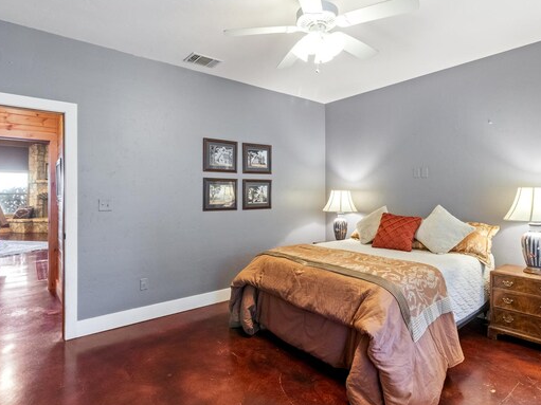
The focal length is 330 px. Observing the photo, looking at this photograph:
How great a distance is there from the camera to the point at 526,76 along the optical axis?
302cm

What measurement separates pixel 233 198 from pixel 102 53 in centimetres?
198

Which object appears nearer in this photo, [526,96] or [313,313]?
[313,313]

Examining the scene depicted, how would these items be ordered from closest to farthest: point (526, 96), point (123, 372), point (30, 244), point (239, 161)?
point (123, 372) → point (526, 96) → point (239, 161) → point (30, 244)

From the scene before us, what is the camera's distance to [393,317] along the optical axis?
1912 mm

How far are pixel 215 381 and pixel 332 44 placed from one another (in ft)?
8.20

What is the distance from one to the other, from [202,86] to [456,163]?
2952 mm

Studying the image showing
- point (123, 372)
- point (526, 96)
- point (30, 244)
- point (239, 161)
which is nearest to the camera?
point (123, 372)

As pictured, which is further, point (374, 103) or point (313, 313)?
point (374, 103)

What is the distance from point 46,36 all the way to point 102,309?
247 cm

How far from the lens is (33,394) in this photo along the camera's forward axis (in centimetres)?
214

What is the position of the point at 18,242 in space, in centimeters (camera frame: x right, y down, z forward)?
(-660, 105, 868)

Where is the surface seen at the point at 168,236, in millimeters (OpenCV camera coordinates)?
(-1086, 362, 3518)

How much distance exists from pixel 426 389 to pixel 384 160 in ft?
9.58

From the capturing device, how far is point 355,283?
7.10 ft

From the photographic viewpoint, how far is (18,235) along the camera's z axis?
368 inches

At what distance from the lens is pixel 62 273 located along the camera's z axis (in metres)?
2.96

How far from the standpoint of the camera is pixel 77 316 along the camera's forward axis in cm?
299

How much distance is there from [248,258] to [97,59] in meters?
2.66

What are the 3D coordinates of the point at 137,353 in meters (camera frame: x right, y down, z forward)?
(-1.08, 1.23, 2.68)

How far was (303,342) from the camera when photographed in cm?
251

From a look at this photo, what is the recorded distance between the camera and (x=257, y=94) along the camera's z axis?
4.19 meters

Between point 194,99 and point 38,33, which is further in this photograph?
point 194,99
